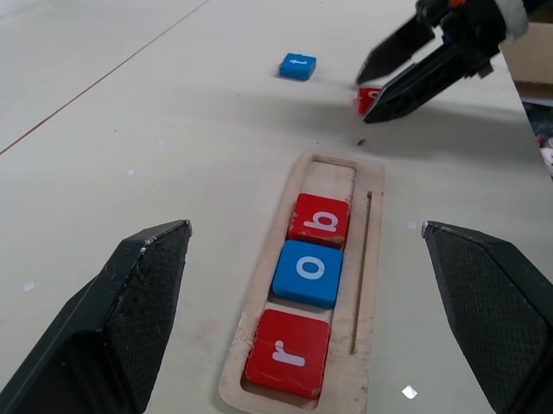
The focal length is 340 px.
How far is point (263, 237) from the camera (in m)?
0.197
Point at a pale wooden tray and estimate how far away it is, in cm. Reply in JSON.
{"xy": [352, 181], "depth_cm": 22.8}
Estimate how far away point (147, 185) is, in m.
0.223
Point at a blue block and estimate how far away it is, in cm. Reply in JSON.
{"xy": [308, 267], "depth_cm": 17.3}
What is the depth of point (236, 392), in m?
0.136
